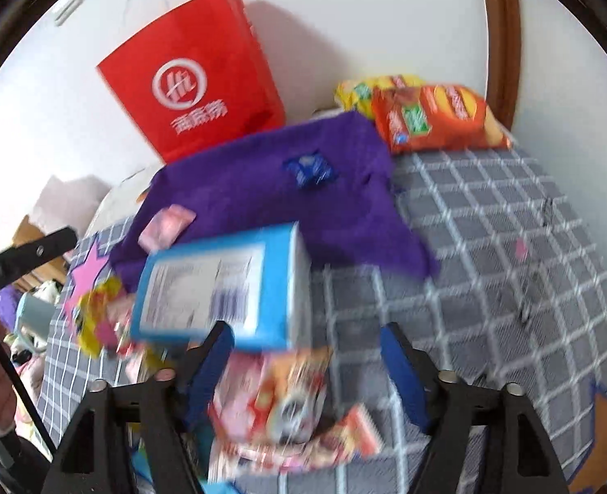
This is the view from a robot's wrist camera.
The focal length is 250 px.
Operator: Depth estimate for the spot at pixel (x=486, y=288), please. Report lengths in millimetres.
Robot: 170 mm.
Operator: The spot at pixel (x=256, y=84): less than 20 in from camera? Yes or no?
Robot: Yes.
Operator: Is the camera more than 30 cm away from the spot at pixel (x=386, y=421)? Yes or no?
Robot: No.
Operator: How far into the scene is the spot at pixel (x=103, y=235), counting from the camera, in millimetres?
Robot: 376 mm.
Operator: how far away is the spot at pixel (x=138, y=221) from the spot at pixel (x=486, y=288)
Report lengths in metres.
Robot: 0.425 m.
